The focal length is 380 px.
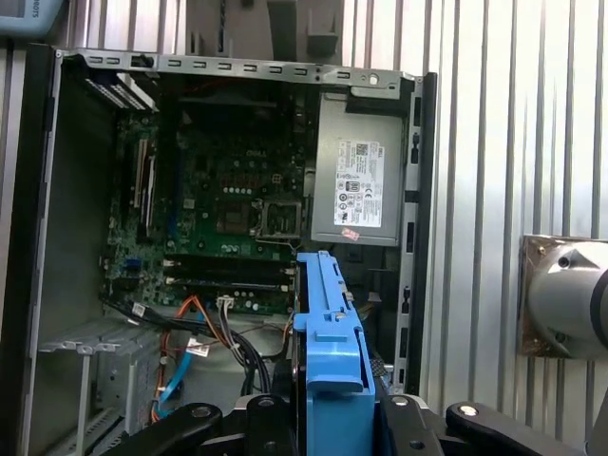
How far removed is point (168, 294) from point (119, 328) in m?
0.07

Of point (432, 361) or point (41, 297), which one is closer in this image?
point (41, 297)

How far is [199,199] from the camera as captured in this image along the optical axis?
477 millimetres

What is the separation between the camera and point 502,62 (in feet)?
1.68

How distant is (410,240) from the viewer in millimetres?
330

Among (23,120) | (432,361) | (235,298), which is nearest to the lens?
(23,120)

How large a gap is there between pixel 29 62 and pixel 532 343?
63.3cm

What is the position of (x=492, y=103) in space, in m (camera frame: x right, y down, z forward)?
(0.260, -0.176, 0.510)

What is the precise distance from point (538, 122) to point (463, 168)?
12.4 cm

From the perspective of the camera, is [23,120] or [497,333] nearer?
[23,120]

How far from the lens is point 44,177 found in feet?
1.07

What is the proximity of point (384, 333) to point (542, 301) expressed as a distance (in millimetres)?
225

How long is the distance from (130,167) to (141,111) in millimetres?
72

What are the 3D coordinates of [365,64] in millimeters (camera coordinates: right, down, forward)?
(86, -228, 508)

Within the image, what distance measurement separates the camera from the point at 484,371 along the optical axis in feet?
1.63

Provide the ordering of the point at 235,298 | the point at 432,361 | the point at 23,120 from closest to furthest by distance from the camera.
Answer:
the point at 23,120 < the point at 235,298 < the point at 432,361

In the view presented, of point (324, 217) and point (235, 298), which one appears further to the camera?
point (235, 298)

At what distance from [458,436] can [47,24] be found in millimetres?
608

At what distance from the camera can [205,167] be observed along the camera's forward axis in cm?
47.8

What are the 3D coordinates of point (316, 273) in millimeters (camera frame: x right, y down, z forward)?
(9, 24, 222)

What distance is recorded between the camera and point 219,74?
325 millimetres

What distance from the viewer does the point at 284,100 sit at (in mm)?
367

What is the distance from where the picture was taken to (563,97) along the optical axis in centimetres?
51.2
